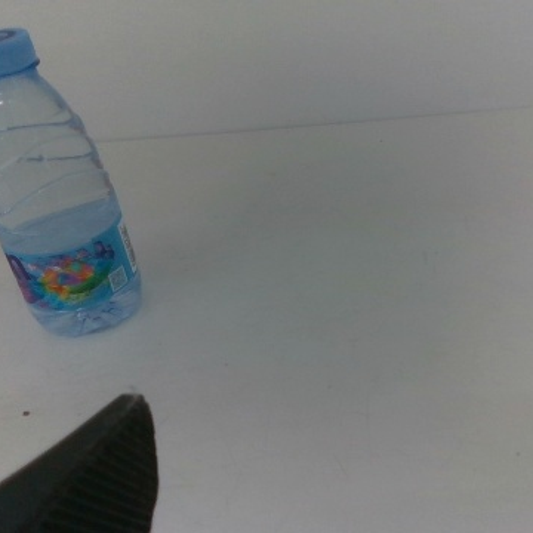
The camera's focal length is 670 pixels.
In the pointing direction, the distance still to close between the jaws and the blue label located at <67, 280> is twenty-three centimetres.
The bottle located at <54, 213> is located twenty-seven centimetres from the end effector's fingertips.
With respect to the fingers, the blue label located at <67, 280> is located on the left.
